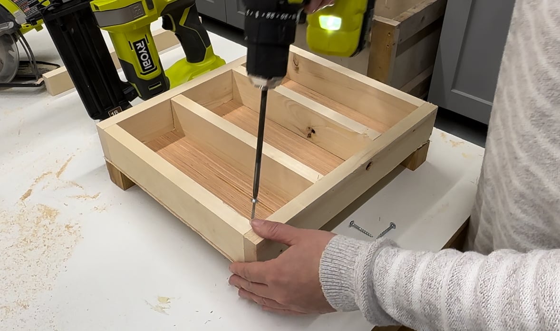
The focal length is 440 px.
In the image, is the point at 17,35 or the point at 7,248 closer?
the point at 7,248

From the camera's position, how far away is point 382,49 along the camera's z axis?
4.89 ft

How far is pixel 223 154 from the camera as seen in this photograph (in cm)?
79

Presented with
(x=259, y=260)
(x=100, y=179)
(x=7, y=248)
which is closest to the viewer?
(x=259, y=260)

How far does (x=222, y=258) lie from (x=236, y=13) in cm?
179

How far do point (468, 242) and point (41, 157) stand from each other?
79 cm

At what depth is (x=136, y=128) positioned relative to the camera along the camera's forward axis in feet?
2.58

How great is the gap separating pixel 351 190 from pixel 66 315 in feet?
1.41

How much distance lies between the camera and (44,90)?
1.06 m

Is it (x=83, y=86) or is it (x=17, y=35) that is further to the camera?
(x=17, y=35)

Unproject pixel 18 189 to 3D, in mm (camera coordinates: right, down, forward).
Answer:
(-460, 41, 779)

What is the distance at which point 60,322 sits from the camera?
0.57 meters

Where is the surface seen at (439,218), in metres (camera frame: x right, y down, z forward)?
(0.26, 0.08, 0.71)

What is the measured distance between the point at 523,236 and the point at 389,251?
155 mm

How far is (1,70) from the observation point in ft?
3.39

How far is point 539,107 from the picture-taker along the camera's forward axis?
1.41ft

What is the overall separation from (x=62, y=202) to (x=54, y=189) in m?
0.05

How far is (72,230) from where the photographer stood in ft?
2.30

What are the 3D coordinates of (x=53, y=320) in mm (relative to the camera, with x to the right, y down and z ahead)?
(-295, 202, 576)

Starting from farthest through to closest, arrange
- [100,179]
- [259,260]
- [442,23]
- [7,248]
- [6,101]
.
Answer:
[442,23], [6,101], [100,179], [7,248], [259,260]

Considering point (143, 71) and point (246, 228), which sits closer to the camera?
point (246, 228)

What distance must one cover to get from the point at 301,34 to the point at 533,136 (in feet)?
4.55

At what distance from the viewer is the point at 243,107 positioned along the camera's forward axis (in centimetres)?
93
